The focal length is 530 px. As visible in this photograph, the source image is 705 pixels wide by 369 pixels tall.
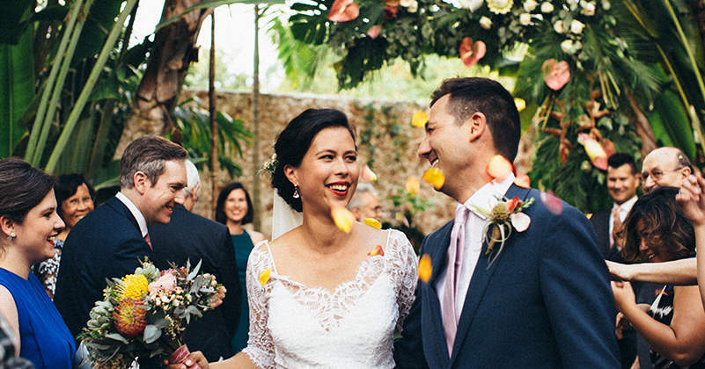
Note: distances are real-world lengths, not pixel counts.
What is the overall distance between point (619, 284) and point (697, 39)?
10.3ft

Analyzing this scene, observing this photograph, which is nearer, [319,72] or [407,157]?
[319,72]

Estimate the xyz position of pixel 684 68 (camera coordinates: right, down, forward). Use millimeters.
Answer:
(2873, -1002, 4598)

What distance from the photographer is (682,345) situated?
7.01ft

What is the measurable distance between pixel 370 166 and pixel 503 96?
6.36 meters

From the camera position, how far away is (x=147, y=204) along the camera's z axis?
2.85m

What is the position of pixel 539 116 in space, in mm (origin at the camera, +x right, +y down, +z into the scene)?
(1600, -582, 4531)

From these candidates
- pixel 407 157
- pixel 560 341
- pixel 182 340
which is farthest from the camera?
pixel 407 157

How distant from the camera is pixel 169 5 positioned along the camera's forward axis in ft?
14.3

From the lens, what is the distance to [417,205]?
8.31 metres

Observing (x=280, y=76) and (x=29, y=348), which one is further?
(x=280, y=76)

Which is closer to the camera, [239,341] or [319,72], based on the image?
[239,341]

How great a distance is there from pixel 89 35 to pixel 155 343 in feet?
9.88

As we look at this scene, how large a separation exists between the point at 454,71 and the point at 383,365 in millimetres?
14463

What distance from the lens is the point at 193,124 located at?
5.94 meters

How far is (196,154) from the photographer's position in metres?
6.53

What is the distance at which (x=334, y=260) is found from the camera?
7.94 feet

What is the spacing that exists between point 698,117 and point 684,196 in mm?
3596

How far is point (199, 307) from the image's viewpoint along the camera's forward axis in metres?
2.25

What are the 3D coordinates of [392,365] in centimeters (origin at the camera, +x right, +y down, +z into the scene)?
(17, 78, 227)

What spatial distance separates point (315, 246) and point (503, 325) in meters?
1.05

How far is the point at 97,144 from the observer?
16.0 feet

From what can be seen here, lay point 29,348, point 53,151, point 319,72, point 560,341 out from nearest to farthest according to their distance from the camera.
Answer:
1. point 560,341
2. point 29,348
3. point 53,151
4. point 319,72
